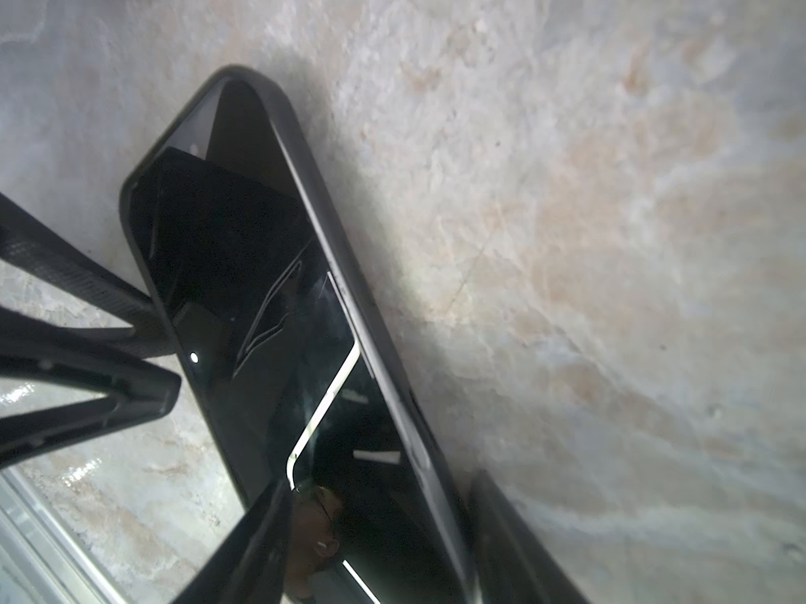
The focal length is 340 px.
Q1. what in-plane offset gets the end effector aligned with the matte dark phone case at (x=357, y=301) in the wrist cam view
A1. left: 0.004 m / up: 0.049 m

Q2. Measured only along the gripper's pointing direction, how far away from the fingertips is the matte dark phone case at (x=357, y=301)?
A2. 0.014 m

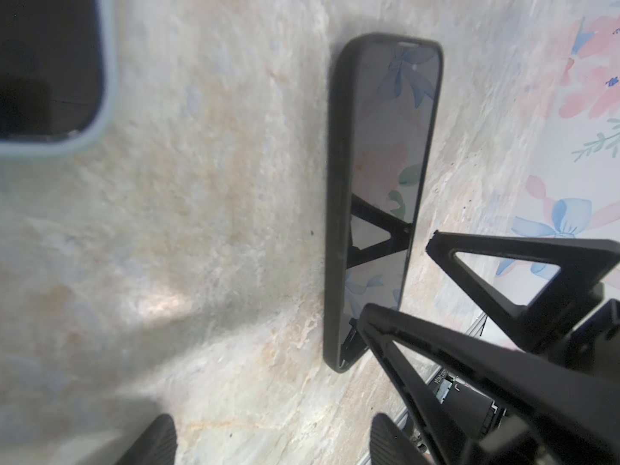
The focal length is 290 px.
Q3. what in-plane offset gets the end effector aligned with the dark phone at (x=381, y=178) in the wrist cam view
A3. right: 0.052 m / up: 0.061 m

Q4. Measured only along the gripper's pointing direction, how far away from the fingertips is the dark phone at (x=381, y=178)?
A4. 0.073 m

